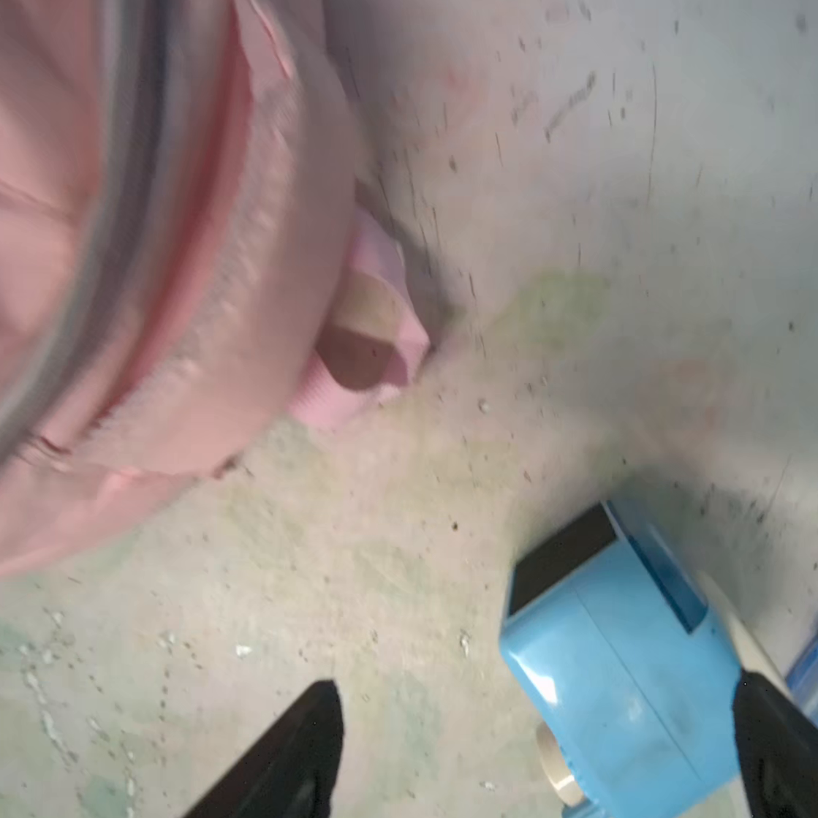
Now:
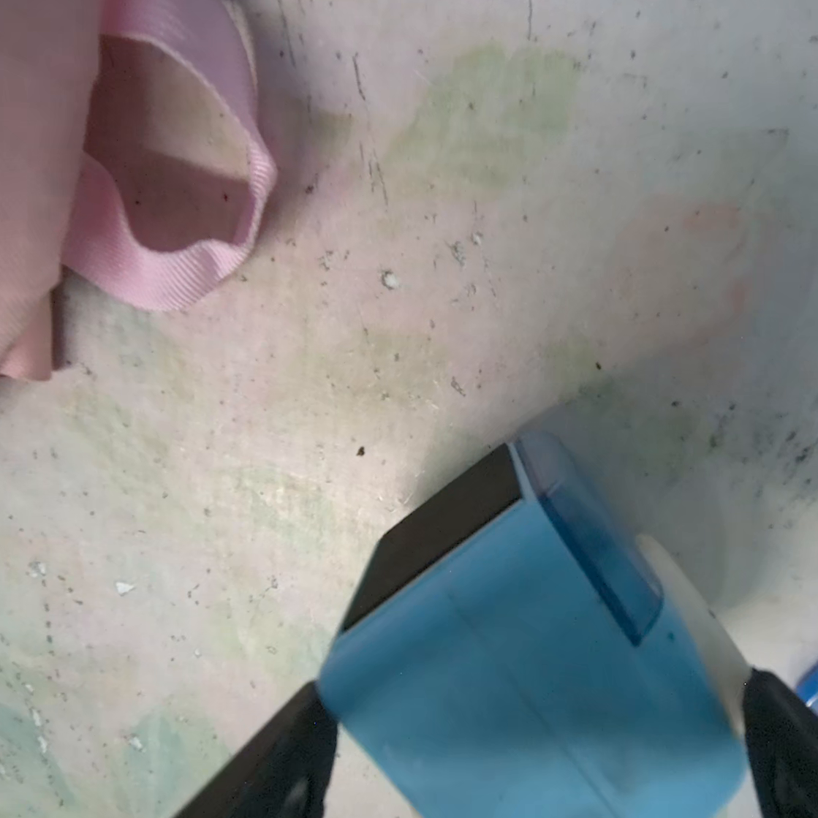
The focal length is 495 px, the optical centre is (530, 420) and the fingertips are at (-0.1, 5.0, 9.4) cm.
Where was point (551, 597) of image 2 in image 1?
[639, 600]
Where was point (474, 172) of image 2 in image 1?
[543, 341]
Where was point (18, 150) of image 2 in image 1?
[299, 335]
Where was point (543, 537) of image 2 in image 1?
[633, 563]
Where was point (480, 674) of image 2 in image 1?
[596, 648]
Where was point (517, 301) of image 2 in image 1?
[570, 419]
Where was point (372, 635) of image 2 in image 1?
[532, 617]
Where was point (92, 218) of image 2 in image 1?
[307, 370]
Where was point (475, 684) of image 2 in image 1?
[593, 654]
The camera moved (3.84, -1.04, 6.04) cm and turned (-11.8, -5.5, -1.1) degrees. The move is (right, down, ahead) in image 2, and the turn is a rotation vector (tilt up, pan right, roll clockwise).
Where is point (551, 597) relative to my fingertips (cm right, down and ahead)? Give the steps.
Same point in image 1: (639, 600)
Lens distortion: small
Without the rotation = (639, 600) rotated by (11.8, 5.5, 1.1) degrees = (681, 497)
Shift in x = 681 - 551 = 130 px
Pixels from centre = 681 - 530 = 151 px
Depth = (focal length × move right - pixels from centre × move ahead) / shift = (495 × 3.84 - 151 × 6.04) / 130 = (1900.8 - 912.04) / 130 = 988.76 / 130 = 7.6 cm
Right of the camera ≈ 0.3 cm
Down from the camera ≈ 2.5 cm
Offset = (right, down, depth) - fingertips = (0.3, 2.5, 7.6) - (-0.1, 5.0, 9.4) = (0.4, -2.5, -1.8) cm
Between the fingers? no
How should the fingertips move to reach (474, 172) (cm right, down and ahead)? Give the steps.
Same point in image 1: (543, 341)
Lens distortion: small
Without the rotation = (543, 341) rotated by (11.8, 5.5, 1.1) degrees = (596, 231)
Shift in x = 596 - 474 = 122 px
Pixels from centre = 596 - 530 = 66 px
Depth = (focal length × move right - pixels from centre × move ahead) / shift = (495 × 3.84 - 66 × 6.04) / 122 = (1900.8 - 398.64) / 122 = 1502.16 / 122 = 12.3 cm
Right of the camera ≈ -1.4 cm
Down from the camera ≈ -5.8 cm
Offset = (right, down, depth) - fingertips = (-1.4, -5.8, 12.3) - (-0.1, 5.0, 9.4) = (-1.3, -10.8, 2.9) cm
Between the fingers? no
